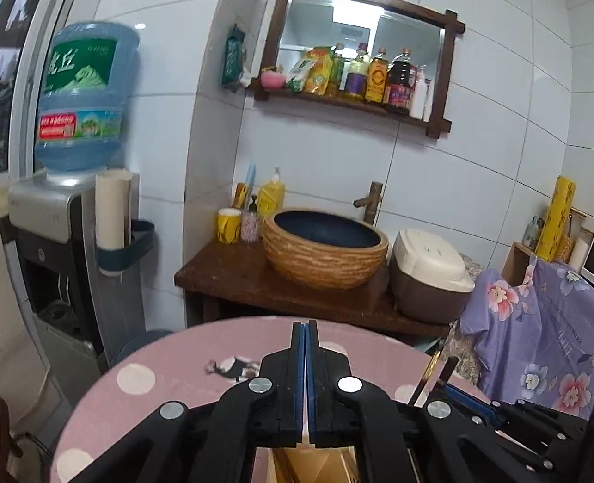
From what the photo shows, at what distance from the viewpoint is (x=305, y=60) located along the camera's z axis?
0.856 m

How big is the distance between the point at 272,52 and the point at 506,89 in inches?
38.10

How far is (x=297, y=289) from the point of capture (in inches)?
29.93

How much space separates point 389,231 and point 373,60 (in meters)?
0.664

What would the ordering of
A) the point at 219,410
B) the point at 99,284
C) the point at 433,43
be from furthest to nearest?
the point at 433,43
the point at 99,284
the point at 219,410

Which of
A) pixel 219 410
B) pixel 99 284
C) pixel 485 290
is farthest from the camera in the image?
pixel 485 290

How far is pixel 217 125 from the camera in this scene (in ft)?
2.658

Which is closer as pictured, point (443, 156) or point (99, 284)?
point (99, 284)

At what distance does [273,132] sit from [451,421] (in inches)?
42.23

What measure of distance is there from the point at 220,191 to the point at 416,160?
740mm

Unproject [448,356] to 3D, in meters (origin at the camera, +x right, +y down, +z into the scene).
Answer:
(0.451, 0.339, 0.705)

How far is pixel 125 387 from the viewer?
35.7 cm

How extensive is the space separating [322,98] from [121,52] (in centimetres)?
65.2

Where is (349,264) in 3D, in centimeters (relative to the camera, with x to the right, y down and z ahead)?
(13.3, 5.7, 70.7)

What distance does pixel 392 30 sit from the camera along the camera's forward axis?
32.44 inches

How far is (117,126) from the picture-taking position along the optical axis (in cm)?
58.8

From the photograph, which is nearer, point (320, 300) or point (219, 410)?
point (219, 410)

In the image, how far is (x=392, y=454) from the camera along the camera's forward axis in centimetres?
4.9

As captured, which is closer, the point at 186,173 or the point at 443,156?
the point at 186,173

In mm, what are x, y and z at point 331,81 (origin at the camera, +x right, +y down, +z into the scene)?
(114, -554, 862)

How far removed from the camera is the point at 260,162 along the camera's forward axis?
1.059m

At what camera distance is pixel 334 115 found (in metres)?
0.973

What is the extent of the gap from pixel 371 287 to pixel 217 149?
65.8 cm
